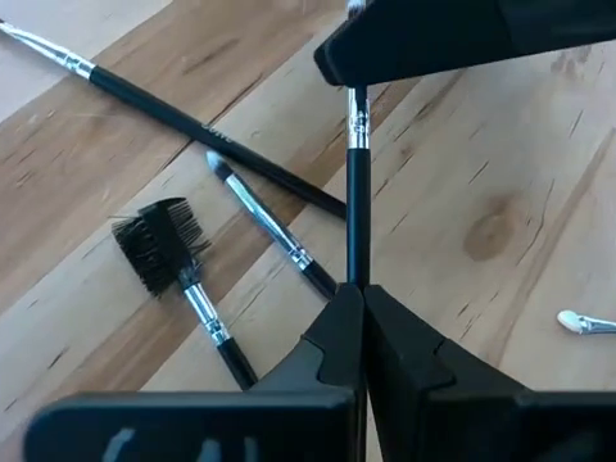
Depth of the thin dark brush at (x=356, y=193) from the viewer? Around 10.6 cm
how far away is the spot at pixel (x=222, y=254) from the camera in this shot Around 14.1 cm
Between the spot at pixel (x=488, y=188) and the spot at pixel (x=137, y=267), which is nearer the lens? The spot at pixel (x=137, y=267)
how far is the thin dark brush at (x=356, y=193) from the spot at pixel (x=230, y=362) in real life Around 6.9 cm
